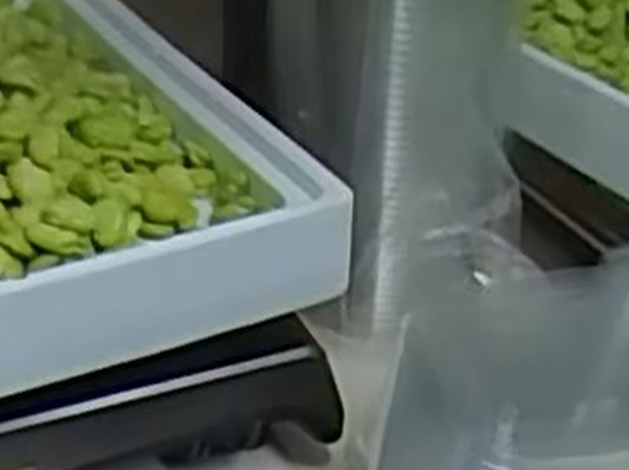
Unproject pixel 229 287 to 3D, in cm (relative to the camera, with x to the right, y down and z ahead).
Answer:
(-4.1, 2.6, 62.1)

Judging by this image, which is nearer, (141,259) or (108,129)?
(141,259)

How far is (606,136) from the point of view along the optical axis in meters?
0.788

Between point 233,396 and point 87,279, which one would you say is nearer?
point 87,279

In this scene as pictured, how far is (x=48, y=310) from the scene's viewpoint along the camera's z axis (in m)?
0.559

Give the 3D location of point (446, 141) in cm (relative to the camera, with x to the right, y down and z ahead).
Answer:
(7.9, -5.6, 78.3)

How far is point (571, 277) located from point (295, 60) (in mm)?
394

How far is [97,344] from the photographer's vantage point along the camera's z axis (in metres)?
0.580

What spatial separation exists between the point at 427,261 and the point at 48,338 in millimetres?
307

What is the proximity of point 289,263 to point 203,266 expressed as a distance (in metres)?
0.055

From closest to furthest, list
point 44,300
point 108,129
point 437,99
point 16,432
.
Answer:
point 44,300 → point 16,432 → point 108,129 → point 437,99

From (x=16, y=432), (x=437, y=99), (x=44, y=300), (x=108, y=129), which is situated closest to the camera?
(x=44, y=300)

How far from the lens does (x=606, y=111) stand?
2.550ft

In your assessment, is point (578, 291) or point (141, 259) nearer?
point (141, 259)

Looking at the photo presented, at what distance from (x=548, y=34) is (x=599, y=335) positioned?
0.279m

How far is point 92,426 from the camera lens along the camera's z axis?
0.650 metres

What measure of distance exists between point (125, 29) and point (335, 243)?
29.3 centimetres

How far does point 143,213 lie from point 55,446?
0.129m

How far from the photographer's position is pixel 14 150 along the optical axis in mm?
654

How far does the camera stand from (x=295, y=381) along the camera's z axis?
0.699 m

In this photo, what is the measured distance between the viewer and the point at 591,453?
0.597m

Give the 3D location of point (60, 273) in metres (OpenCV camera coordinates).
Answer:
(-0.115, 0.017, 0.572)

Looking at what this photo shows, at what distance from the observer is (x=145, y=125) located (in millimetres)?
737
